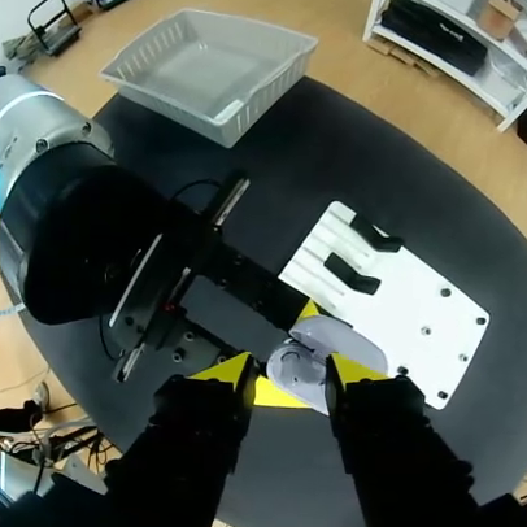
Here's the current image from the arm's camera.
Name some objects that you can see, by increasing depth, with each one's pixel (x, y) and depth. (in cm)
- white fixture plate: [423, 325]; 33.2 cm
- gray plastic basket: [212, 74]; 41.2 cm
- white metal shelf: [470, 82]; 128.0 cm

